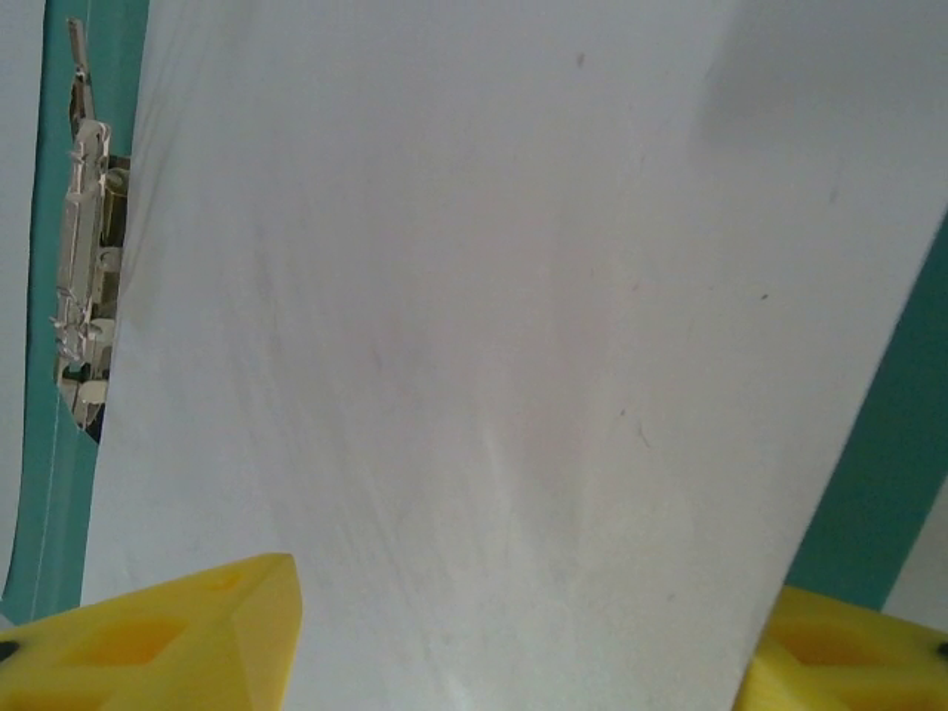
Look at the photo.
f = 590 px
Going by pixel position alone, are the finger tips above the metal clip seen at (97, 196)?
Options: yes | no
no

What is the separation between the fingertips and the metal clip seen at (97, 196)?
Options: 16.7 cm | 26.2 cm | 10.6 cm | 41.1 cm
16.7 cm

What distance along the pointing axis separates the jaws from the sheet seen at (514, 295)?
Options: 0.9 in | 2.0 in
2.0 in

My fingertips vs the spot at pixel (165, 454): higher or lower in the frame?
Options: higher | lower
lower

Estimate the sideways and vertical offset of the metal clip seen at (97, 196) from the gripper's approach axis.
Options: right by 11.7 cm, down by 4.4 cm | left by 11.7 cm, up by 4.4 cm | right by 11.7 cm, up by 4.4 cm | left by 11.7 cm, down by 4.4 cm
left by 11.7 cm, up by 4.4 cm

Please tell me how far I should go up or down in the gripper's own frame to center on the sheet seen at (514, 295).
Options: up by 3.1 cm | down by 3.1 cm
up by 3.1 cm

